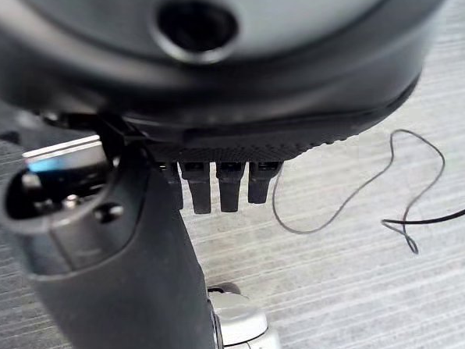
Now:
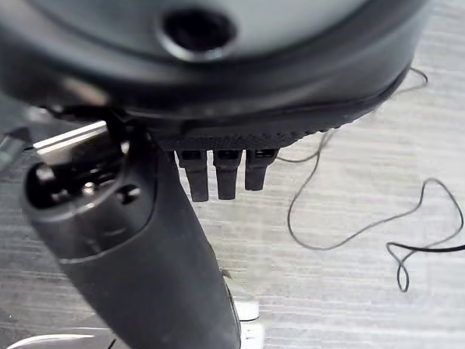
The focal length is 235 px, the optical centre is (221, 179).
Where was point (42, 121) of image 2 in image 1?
moved
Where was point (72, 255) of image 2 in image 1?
on the gripper
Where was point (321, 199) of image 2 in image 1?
[300, 182]
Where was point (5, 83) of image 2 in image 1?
on the gripper
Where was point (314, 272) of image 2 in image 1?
[316, 255]
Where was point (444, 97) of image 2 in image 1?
hidden
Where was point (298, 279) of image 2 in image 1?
[303, 266]
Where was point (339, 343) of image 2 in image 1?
[362, 316]
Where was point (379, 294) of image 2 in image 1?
[384, 256]
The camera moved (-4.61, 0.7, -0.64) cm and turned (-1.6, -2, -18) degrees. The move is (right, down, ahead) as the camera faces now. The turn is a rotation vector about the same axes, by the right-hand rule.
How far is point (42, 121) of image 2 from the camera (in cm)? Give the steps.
In image 1: it moved, so can't triangulate
Estimated depth ≈ 5.8 cm
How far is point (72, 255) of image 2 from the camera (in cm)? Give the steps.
In image 1: it moves with the camera, so can't triangulate
Estimated depth ≈ 6.0 cm
